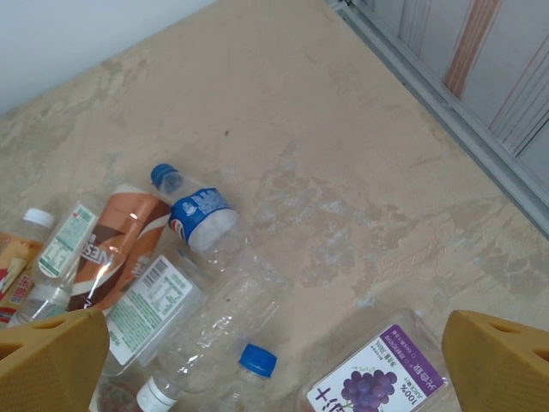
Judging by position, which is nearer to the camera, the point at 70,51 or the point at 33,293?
the point at 33,293

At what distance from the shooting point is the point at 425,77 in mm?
462

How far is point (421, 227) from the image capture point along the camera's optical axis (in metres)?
0.338

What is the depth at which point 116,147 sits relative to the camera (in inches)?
18.24

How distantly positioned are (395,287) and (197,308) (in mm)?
185

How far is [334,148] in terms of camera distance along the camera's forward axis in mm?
393

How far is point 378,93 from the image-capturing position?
0.411 m

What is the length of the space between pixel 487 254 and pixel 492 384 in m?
0.288

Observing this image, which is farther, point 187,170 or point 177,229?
point 187,170

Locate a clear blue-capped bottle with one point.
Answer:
(258, 361)

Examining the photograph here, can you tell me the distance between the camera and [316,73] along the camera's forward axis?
44.3cm

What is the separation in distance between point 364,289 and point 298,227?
91 millimetres

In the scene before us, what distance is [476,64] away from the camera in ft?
1.262

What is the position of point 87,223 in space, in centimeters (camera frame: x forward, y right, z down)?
(34.0, -18.7, 2.0)

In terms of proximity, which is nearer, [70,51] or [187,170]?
[187,170]

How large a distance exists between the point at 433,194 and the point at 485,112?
0.147m

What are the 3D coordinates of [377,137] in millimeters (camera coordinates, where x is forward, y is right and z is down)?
(388, 121, -76)

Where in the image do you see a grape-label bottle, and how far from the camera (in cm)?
[377,378], 26.0 cm

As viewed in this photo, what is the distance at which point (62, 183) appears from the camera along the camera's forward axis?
0.457m
